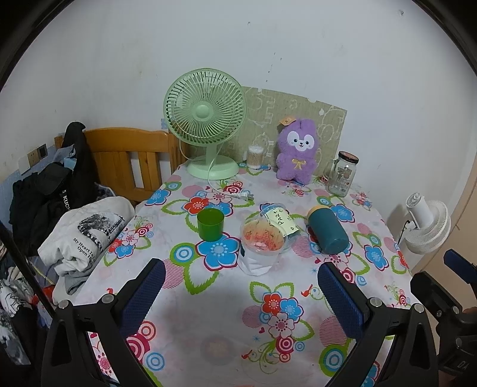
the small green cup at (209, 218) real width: 47 millimeters
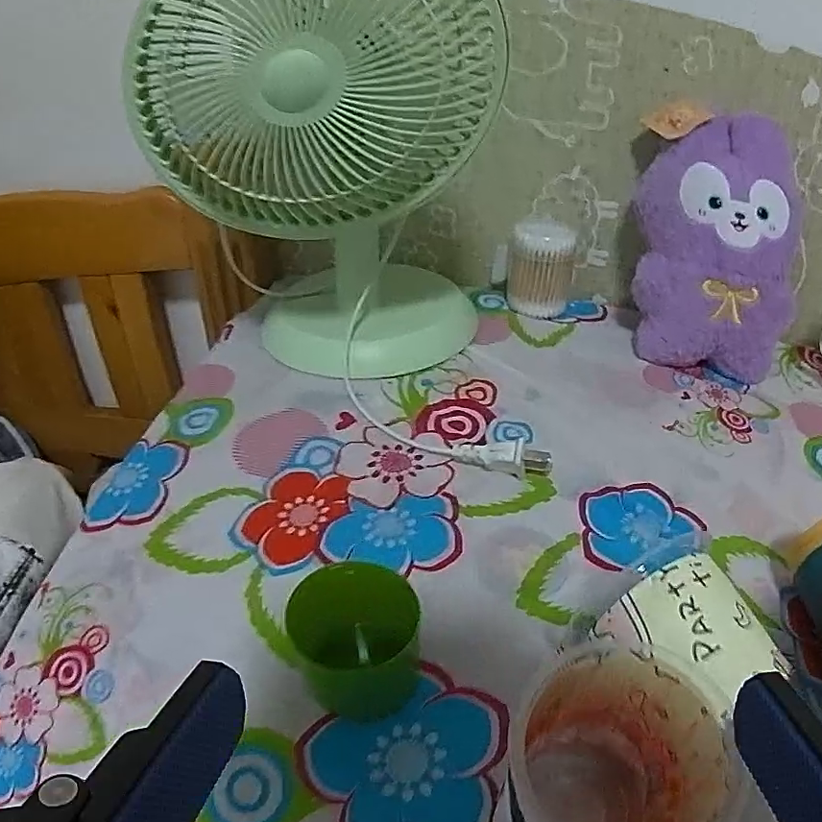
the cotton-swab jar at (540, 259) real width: 56 millimeters
